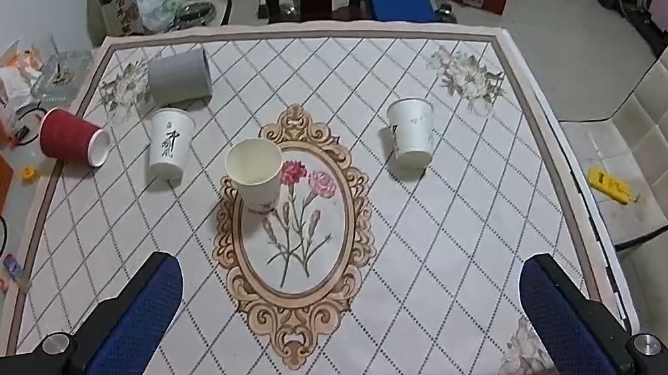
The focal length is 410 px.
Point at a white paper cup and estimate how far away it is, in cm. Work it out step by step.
Location: (255, 160)
Edge pixels: (228, 175), (279, 175)
Size in pixels = 279 - 228 = 51 px
True size ~ 6.6 cm
Depth = focal length * true size / size in pixels = 410 * 6.6 / 51 = 53.1 cm
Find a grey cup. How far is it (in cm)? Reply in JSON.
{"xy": [181, 77], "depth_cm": 63.3}
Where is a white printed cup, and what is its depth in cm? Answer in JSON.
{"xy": [171, 124], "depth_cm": 56.7}
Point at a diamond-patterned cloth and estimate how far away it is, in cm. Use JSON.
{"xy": [431, 321], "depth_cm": 46.5}
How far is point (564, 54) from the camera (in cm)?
210.1
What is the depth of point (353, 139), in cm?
64.8
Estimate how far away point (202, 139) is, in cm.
63.3
